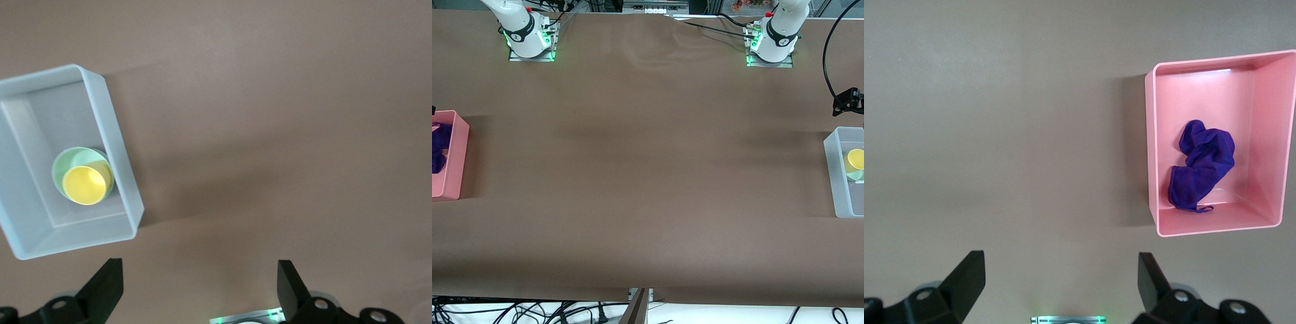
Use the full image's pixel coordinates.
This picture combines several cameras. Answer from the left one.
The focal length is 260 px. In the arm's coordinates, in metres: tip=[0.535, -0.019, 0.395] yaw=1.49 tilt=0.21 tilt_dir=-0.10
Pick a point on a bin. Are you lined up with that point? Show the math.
Bin: at (110, 128)
Going straight down, the gripper lands at: (213, 138)
Error right in the picture ≈ -0.190 m
Error up in the picture ≈ 0.033 m
Picture right, in the arm's axes = (cos(yaw), sin(yaw)) = (cos(1.49), sin(1.49)) = (0.081, 0.997)
Picture up, in the arm's axes = (-sin(yaw), cos(yaw)) = (-0.997, 0.081)
Move = error right × picture right + error up × picture up = -0.190 × (0.081, 0.997) + 0.033 × (-0.997, 0.081) = (-0.048, -0.187) m
Goal = tip + move = (0.535, -0.019) + (-0.048, -0.187) = (0.487, -0.206) m
Length of the move = √((-0.048)² + (-0.187)²) = 0.193 m
Lined up (within 0.02 m)? 0.193 ≥ 0.02, so no
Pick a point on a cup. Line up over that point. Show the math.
Cup: at (86, 184)
Going straight down, the gripper lands at: (213, 138)
Error right in the picture ≈ -0.243 m
Error up in the picture ≈ -0.071 m
Picture right, in the arm's axes = (cos(yaw), sin(yaw)) = (cos(1.49), sin(1.49)) = (0.081, 0.997)
Picture up, in the arm's axes = (-sin(yaw), cos(yaw)) = (-0.997, 0.081)
Move = error right × picture right + error up × picture up = -0.243 × (0.081, 0.997) + (-0.071) × (-0.997, 0.081) = (0.051, -0.248) m
Goal = tip + move = (0.535, -0.019) + (0.051, -0.248) = (0.586, -0.267) m
Length of the move = √(0.051² + (-0.248)²) = 0.253 m
Lined up before the move (within 0.02 m)? 0.253 ≥ 0.02, so no
